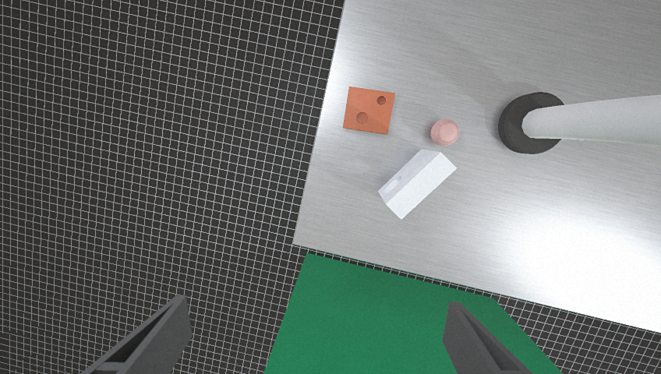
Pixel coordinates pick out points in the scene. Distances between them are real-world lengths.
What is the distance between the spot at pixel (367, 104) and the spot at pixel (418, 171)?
13 cm

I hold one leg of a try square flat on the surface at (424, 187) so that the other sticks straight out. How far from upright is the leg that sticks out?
0 degrees

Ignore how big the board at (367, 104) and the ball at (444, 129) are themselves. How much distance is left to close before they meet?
6 cm

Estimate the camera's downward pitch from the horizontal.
79 degrees

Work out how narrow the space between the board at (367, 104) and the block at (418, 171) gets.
6 cm

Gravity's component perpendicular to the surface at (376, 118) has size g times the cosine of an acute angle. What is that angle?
0 degrees

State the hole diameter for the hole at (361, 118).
2 cm

